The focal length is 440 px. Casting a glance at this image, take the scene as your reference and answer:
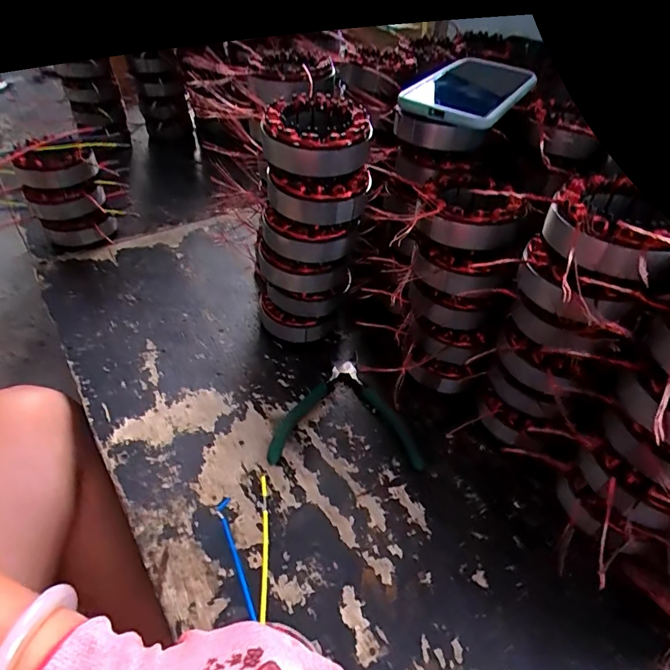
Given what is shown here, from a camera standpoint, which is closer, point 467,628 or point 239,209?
point 467,628

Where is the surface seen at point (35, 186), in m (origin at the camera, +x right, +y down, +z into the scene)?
(-0.378, -0.187, 0.553)

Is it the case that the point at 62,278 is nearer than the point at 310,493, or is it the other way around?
the point at 310,493

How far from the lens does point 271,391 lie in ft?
1.422

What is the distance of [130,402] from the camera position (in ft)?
1.349

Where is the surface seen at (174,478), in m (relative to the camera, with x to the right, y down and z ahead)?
(-0.131, 0.118, 0.359)

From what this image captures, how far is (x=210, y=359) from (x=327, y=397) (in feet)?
0.432

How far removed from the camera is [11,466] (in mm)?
363

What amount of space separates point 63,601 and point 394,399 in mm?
288

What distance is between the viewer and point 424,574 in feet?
1.055

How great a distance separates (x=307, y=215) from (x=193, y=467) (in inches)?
9.08

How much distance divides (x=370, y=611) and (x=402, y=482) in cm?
10.3

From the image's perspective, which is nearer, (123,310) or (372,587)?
(372,587)

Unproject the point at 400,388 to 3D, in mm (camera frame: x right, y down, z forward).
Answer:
(65, 53, 435)

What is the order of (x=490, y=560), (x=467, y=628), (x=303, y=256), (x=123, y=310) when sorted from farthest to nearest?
(x=123, y=310) → (x=303, y=256) → (x=490, y=560) → (x=467, y=628)

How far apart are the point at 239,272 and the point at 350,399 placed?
0.235m

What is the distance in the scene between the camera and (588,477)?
0.333 m

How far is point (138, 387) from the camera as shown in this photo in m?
0.424

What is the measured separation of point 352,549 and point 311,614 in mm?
52

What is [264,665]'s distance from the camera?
205 millimetres

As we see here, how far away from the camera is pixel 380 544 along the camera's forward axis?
0.336 metres

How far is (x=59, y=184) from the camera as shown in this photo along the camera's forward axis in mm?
529

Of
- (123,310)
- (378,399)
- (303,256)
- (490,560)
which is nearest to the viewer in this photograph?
(490,560)
